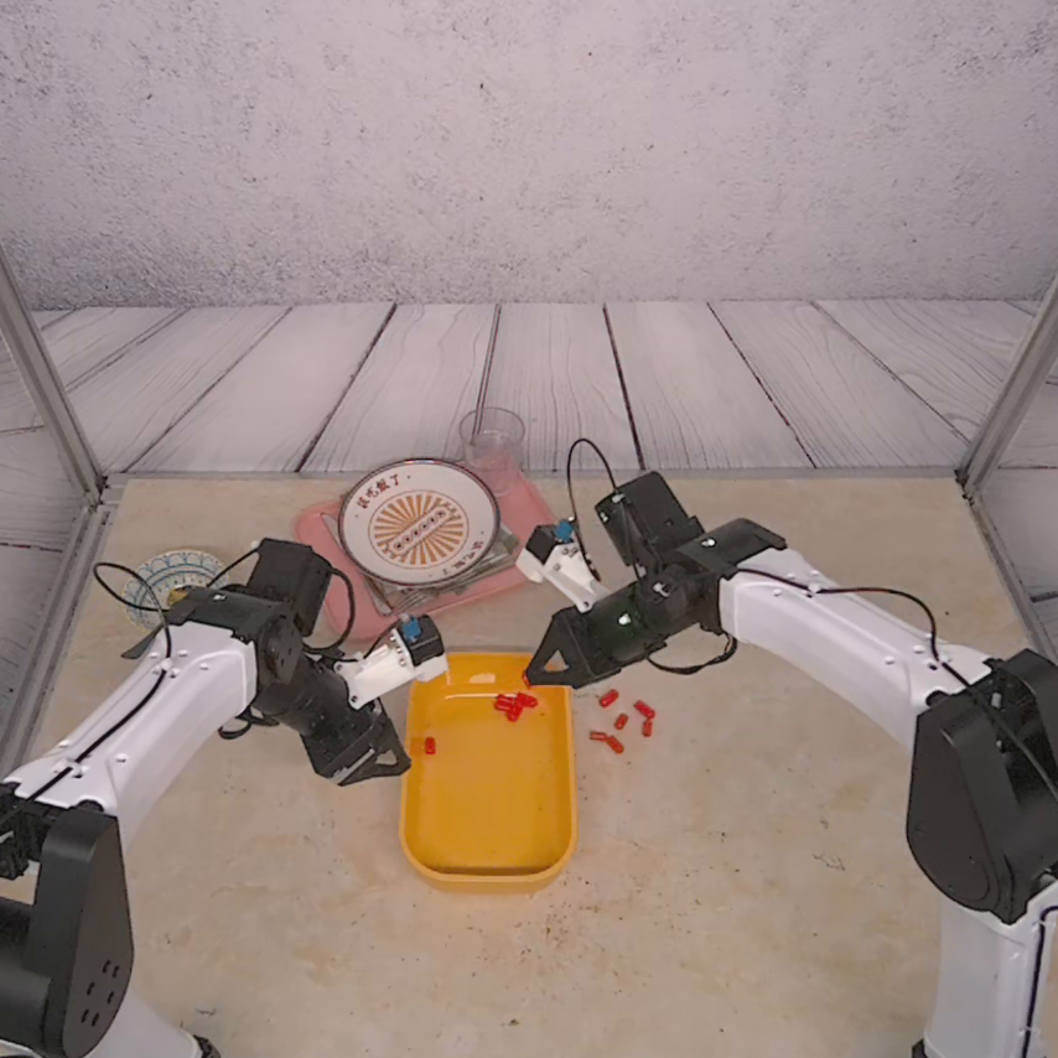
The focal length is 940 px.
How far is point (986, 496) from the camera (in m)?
1.265
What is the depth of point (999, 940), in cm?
54.8
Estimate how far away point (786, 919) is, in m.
0.869
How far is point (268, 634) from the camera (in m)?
0.644
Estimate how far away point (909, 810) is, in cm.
55.2
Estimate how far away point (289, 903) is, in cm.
87.8
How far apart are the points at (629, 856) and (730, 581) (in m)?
0.377
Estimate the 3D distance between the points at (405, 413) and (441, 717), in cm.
40.9
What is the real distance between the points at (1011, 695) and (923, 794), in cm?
8.3
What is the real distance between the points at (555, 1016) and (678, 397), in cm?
72.9
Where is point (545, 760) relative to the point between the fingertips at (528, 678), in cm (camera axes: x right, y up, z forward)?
2.2, -9.5, 7.7
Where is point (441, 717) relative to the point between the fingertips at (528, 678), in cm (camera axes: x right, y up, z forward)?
-8.7, -5.9, 12.0
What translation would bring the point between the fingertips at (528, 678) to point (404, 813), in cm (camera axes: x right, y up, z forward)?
-11.6, -12.3, -1.4
